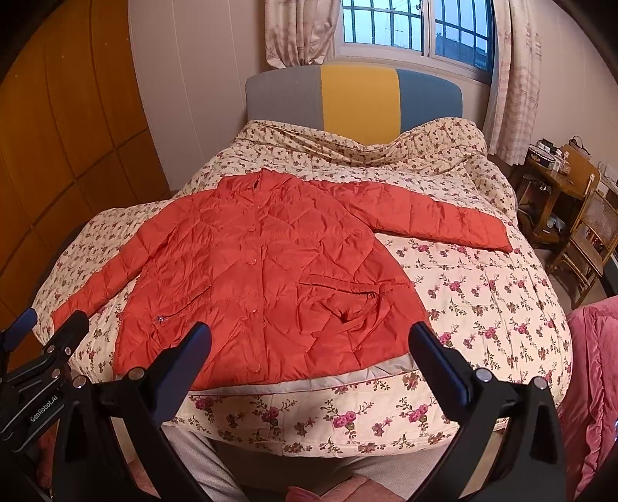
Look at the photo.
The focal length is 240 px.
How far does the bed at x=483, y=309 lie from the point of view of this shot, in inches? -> About 13.5 in
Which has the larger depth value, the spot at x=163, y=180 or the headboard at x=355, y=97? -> The spot at x=163, y=180
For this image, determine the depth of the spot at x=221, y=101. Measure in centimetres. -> About 120.5 cm
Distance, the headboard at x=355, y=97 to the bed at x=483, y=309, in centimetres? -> About 103.1 cm
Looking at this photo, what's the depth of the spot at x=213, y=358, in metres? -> About 0.282 m
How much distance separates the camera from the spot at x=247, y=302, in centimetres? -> About 35.1 cm
